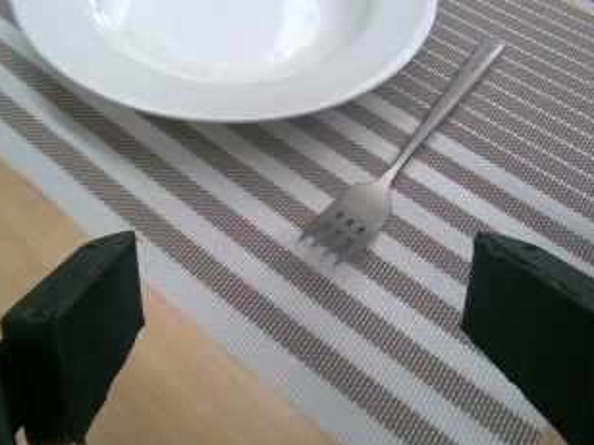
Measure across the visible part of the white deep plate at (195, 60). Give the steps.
Actual span ≈ 15.5 cm
Edges: (47, 60), (407, 60)
Apparent span = 407 - 47 = 360 px
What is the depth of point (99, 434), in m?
0.148
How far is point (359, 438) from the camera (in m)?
0.151
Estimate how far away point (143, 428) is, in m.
0.149
